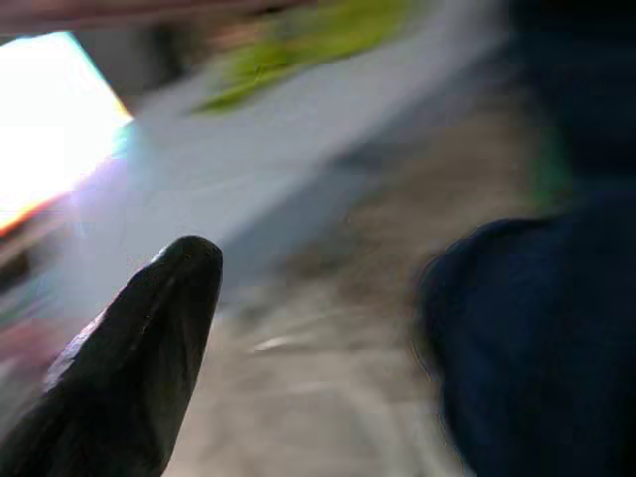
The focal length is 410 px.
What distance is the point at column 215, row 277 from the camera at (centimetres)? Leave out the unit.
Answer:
9.6
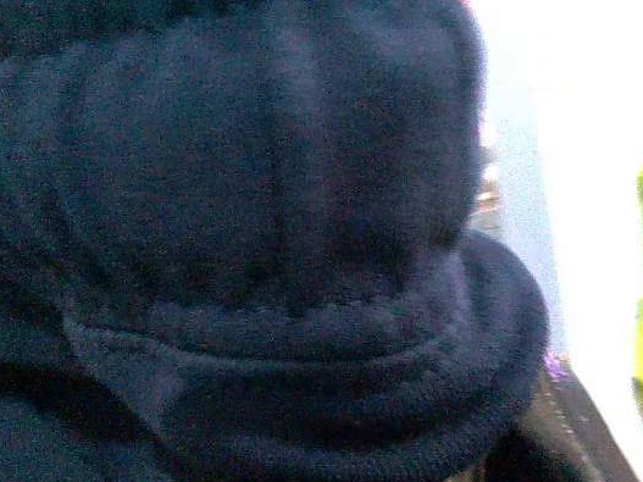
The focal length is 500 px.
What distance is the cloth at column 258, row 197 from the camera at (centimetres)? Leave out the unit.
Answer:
5.8
